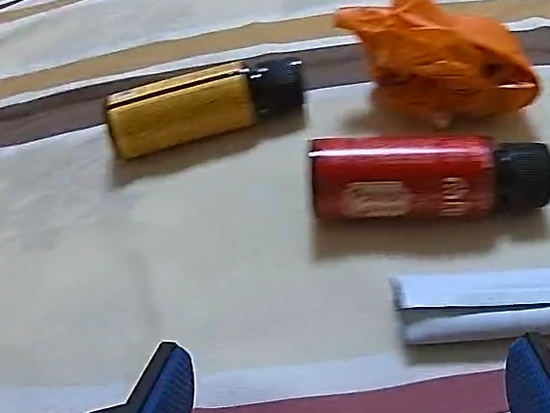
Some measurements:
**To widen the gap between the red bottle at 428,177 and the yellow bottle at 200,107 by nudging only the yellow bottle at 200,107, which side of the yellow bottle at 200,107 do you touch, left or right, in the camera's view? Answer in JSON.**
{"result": "right"}

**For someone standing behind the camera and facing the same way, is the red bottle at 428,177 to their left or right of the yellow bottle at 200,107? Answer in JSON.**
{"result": "right"}

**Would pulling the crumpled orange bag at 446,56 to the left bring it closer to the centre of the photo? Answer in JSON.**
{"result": "yes"}

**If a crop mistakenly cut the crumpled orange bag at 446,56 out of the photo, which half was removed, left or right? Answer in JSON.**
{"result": "right"}

